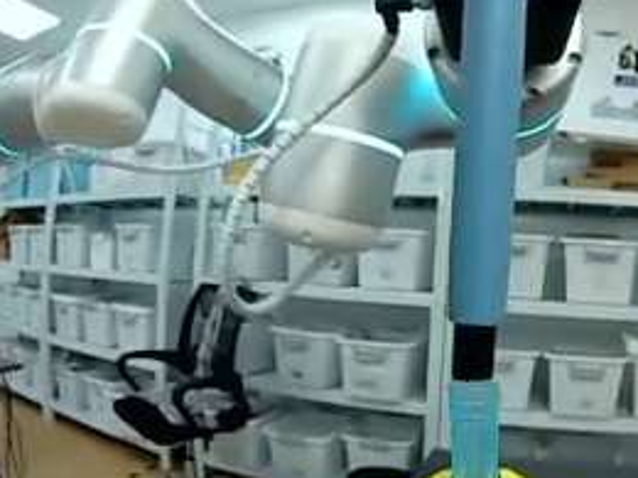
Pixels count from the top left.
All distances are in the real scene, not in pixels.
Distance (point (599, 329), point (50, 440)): 10 feet
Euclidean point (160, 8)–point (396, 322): 6 feet
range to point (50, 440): 9 feet
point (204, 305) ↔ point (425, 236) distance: 3 feet
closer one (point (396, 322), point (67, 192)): point (396, 322)
